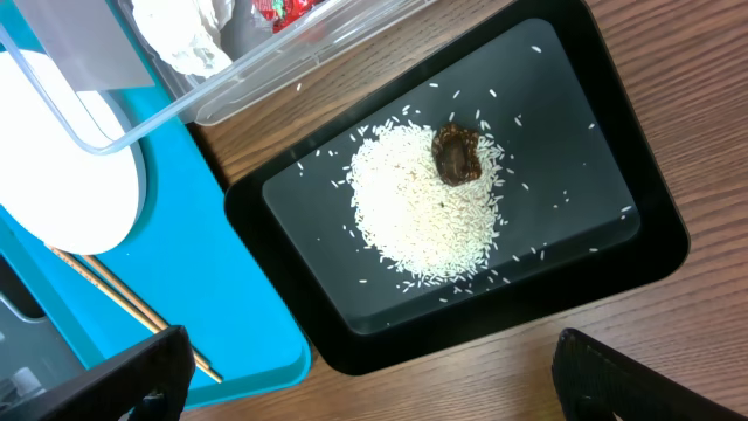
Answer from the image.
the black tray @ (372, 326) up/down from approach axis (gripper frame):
down by 168mm
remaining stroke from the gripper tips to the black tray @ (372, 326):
196mm
